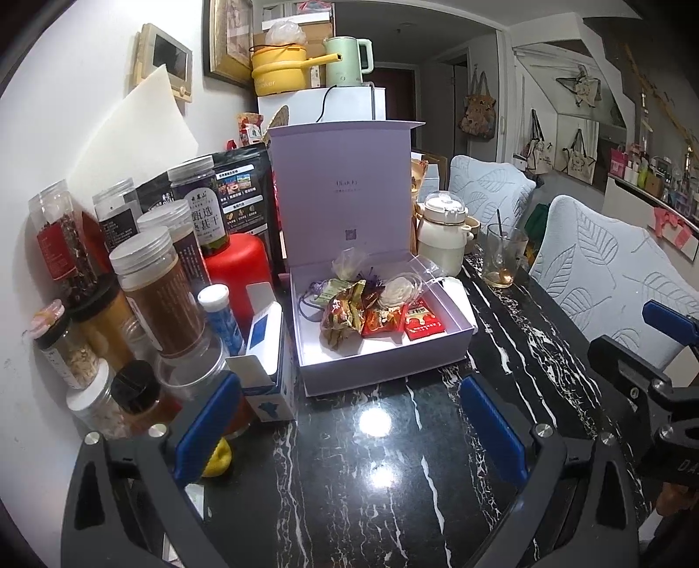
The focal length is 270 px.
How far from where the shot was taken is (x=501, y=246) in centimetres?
42.8

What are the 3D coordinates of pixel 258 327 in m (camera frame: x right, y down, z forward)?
(-0.103, 0.037, 0.296)

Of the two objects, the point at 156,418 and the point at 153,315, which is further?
the point at 156,418

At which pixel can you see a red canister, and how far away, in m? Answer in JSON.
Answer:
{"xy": [238, 271], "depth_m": 0.296}

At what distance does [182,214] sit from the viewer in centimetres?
20.8

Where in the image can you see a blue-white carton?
[266,361]

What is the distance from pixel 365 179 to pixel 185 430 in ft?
1.354

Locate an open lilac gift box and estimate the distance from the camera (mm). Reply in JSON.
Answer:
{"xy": [437, 349], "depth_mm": 315}

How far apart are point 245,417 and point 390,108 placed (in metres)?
4.054

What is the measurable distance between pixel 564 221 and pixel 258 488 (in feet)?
2.323

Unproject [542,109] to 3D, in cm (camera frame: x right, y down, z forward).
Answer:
(155.5, -148.9, 132.0)

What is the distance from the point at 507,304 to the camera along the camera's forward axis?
1.429 ft

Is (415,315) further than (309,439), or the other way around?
(415,315)

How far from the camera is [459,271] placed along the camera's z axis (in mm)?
531

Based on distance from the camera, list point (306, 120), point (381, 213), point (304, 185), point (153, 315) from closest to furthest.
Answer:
point (153, 315), point (304, 185), point (381, 213), point (306, 120)

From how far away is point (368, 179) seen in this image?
401 millimetres

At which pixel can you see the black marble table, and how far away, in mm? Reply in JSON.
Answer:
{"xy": [393, 503], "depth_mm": 200}

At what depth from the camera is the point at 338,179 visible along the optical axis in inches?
15.43

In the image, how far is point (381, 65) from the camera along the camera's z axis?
8.803 ft

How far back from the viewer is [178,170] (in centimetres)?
22.6

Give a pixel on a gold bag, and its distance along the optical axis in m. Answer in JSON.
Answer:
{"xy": [341, 316], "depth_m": 0.339}

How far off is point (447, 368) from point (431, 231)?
0.240 m
